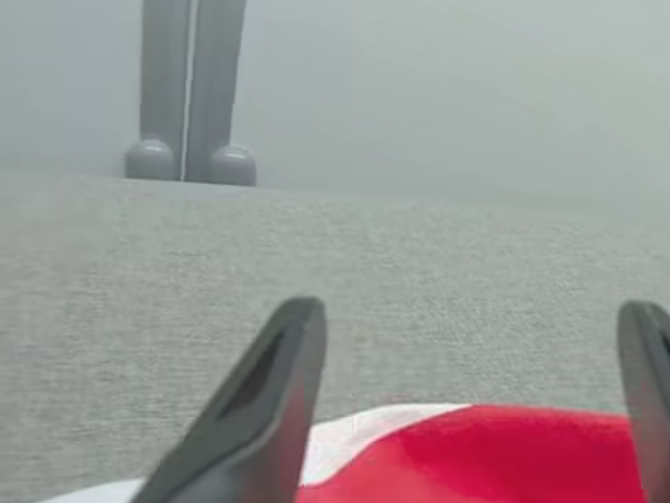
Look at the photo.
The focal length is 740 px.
In this photo, of the point at (509, 390) and the point at (110, 448), the more distant one is the point at (509, 390).
A string stretched from the point at (288, 50) to the point at (48, 475) would measure 48.5cm.
From the viewpoint of this photo, the point at (243, 395) is 8.9cm away.
The distance separating the point at (609, 103) and the point at (243, 395) is roughly 69.6cm.
Given the point at (609, 103) and the point at (48, 475), the farther one from the lens is the point at (609, 103).
The scene depth at the point at (396, 443) is 19.3cm.
The point at (288, 50) sits 63.1cm from the camera.
